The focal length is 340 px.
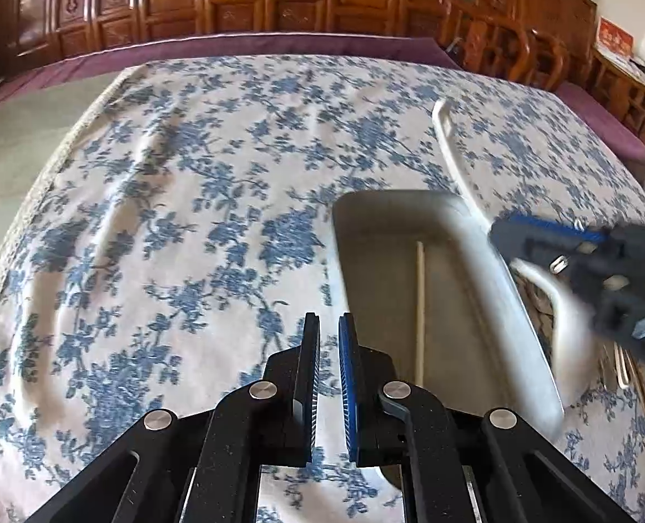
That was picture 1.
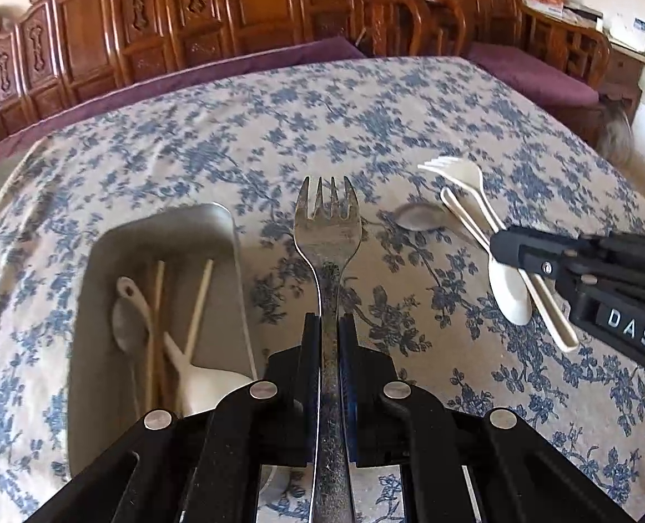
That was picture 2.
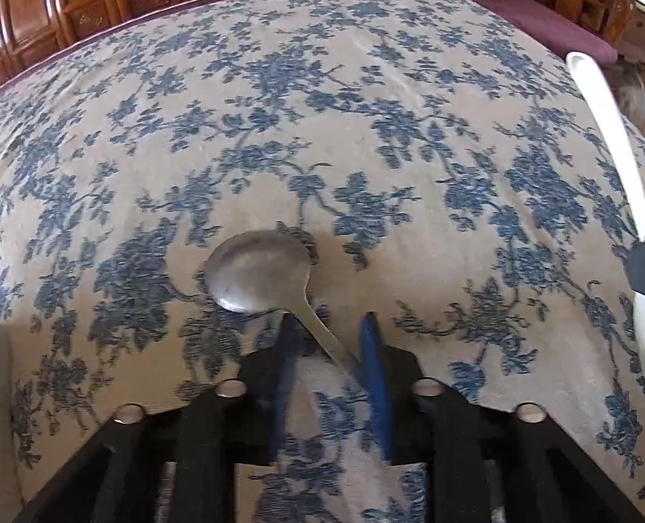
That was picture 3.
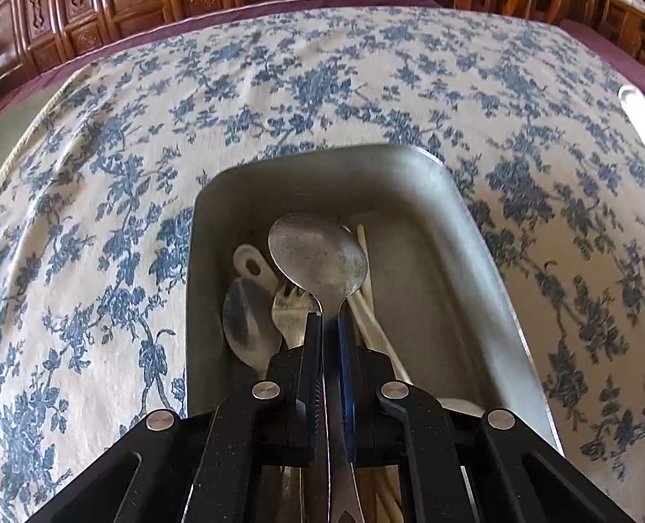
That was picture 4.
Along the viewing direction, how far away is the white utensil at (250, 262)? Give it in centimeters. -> 17.8 cm
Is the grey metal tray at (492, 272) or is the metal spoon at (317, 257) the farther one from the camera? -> the metal spoon
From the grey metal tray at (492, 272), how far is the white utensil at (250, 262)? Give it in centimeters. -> 11.8 cm
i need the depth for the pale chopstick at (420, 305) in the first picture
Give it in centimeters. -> 25.6 cm
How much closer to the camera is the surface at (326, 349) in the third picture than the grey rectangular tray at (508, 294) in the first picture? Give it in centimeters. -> 8.8 cm
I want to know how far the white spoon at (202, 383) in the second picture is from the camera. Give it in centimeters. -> 18.3 cm
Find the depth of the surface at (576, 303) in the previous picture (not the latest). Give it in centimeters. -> 13.0 cm
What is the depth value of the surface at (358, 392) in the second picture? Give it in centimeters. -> 8.3 cm
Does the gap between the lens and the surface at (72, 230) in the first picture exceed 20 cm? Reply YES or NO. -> YES
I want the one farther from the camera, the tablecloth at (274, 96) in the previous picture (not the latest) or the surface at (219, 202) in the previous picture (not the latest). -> the tablecloth at (274, 96) in the previous picture (not the latest)
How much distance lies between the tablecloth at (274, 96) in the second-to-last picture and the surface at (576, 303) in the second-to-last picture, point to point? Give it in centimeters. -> 22.6 cm
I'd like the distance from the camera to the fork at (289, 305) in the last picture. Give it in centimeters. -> 16.9 cm
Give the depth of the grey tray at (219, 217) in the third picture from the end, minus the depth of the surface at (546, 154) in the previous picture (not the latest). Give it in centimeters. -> 6.7 cm
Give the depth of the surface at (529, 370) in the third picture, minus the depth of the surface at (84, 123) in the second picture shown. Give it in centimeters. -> -41.4 cm
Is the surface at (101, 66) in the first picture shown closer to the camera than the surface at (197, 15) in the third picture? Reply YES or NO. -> NO
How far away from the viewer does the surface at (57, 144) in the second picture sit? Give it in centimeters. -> 48.9 cm
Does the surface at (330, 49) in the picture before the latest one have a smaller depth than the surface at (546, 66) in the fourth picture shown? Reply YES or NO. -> YES
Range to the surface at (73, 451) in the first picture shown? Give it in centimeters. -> 16.1 cm
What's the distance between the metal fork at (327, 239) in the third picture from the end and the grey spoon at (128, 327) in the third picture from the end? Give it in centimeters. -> 18.6 cm
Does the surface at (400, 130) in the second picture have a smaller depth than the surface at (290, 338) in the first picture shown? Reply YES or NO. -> NO
